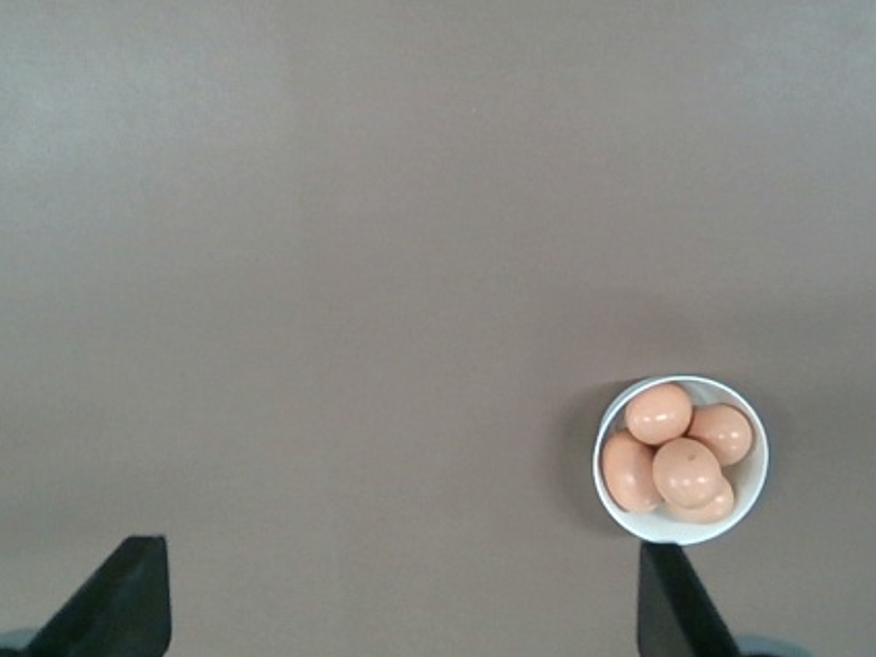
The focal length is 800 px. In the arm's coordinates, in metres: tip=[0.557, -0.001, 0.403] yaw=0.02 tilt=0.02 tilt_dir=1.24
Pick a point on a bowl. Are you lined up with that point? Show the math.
Bowl: at (658, 527)
Going straight down, the gripper lands at: (439, 294)
Gap right in the image ≈ 0.146 m
Gap up in the image ≈ -0.156 m
Image right, in the arm's axes = (cos(yaw), sin(yaw)) = (cos(0.02), sin(0.02)) = (1.000, 0.020)
Image up, in the arm's axes = (-sin(yaw), cos(yaw)) = (-0.020, 1.000)
Move = gap right × image right + gap up × image up = 0.146 × (1.000, 0.020) + (-0.156) × (-0.020, 1.000) = (0.149, -0.153) m
Target = tip + move = (0.557, -0.001) + (0.149, -0.153) = (0.706, -0.154) m
Distance to move = √(0.149² + (-0.153)²) = 0.214 m
Lined up (within 0.02 m)? 0.214 ≥ 0.02, so no
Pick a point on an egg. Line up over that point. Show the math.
Egg: at (658, 414)
Going straight down, the gripper lands at: (439, 294)
Gap right in the image ≈ 0.145 m
Gap up in the image ≈ -0.076 m
Image right, in the arm's axes = (cos(yaw), sin(yaw)) = (cos(0.02), sin(0.02)) = (1.000, 0.020)
Image up, in the arm's axes = (-sin(yaw), cos(yaw)) = (-0.020, 1.000)
Move = gap right × image right + gap up × image up = 0.145 × (1.000, 0.020) + (-0.076) × (-0.020, 1.000) = (0.147, -0.073) m
Target = tip + move = (0.557, -0.001) + (0.147, -0.073) = (0.704, -0.074) m
Distance to move = √(0.147² + (-0.073)²) = 0.164 m
Already lined up (within 0.02 m)? 0.164 ≥ 0.02, so no
